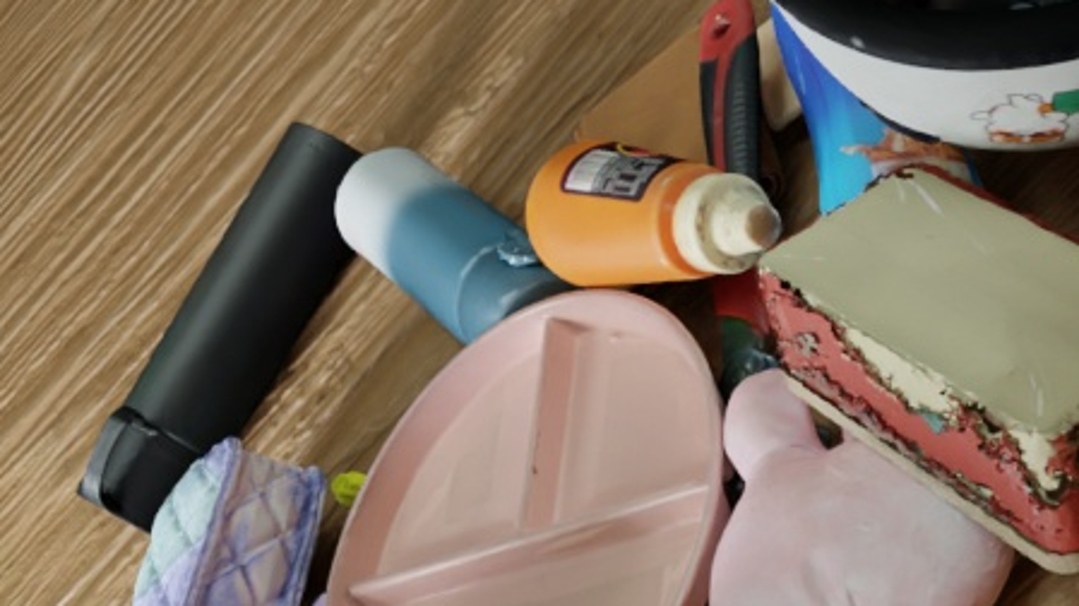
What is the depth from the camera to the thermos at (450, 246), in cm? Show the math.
Edges: (351, 165), (521, 310)
True size across the view ≈ 11.2 cm
Size in pixels = sqrt((521 - 351)^2 + (310 - 165)^2) = 223 px
Focal length ≈ 2210 px
Depth = focal length * true size / size in pixels = 2210 * 11.2 / 223 = 111.0 cm
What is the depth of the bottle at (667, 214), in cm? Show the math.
Edges: (521, 214), (779, 214)
True size across the view ≈ 11.0 cm
Size in pixels = 779 - 521 = 258 px
Depth = focal length * true size / size in pixels = 2210 * 11.0 / 258 = 94.2 cm
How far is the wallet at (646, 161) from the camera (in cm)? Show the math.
Edges: (727, 0), (726, 278)
True size across the view ≈ 13.5 cm
Size in pixels = sqrt((727 - 726)^2 + (278 - 0)^2) = 278 px
Depth = focal length * true size / size in pixels = 2210 * 13.5 / 278 = 107.3 cm
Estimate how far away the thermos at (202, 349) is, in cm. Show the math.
Edges: (353, 145), (121, 519)
True size across the view ≈ 24.7 cm
Size in pixels = sqrt((353 - 121)^2 + (519 - 145)^2) = 440 px
Depth = focal length * true size / size in pixels = 2210 * 24.7 / 440 = 124.1 cm
